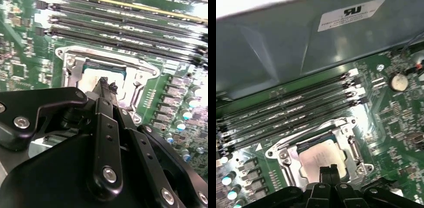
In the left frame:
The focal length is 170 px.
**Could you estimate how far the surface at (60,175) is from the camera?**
The z-distance from the camera to the surface at (60,175) is 6 cm.

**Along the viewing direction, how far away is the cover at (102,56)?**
Measured from the camera, the cover at (102,56) is 16 cm away.

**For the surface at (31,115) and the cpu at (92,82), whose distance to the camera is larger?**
Between the surface at (31,115) and the cpu at (92,82), the more distant from the lens is the cpu at (92,82).

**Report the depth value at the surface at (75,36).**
The surface at (75,36) appears at a camera distance of 16 cm.

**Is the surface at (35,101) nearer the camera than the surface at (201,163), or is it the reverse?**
For the surface at (35,101) versus the surface at (201,163), closer to the camera is the surface at (35,101).

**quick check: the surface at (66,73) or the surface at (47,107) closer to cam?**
Of the surface at (66,73) and the surface at (47,107), the one in front from the camera's view is the surface at (47,107).

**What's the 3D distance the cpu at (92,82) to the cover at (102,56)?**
Going straight from the cpu at (92,82) to the cover at (102,56) covers 3 cm.

